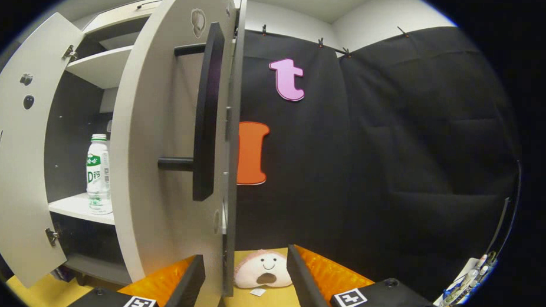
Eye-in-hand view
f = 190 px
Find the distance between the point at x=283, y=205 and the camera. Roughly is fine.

93 cm.

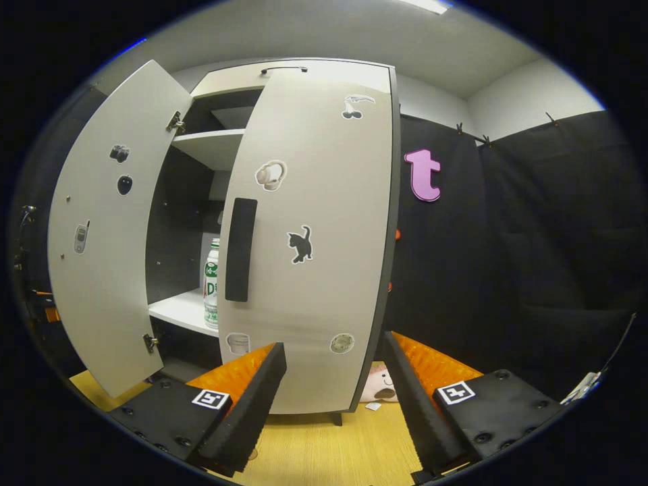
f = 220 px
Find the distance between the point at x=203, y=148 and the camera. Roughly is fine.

47 cm.

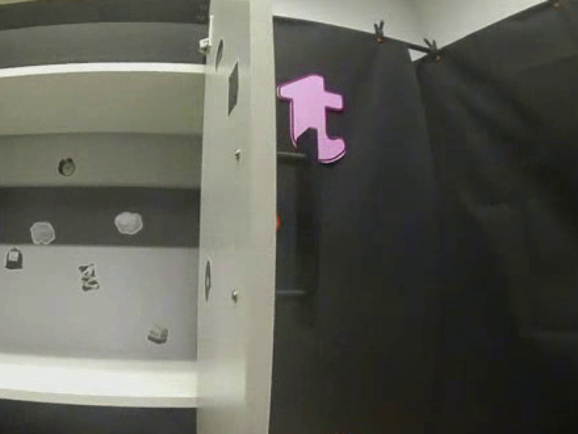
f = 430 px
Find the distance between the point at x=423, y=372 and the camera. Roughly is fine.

113 cm.

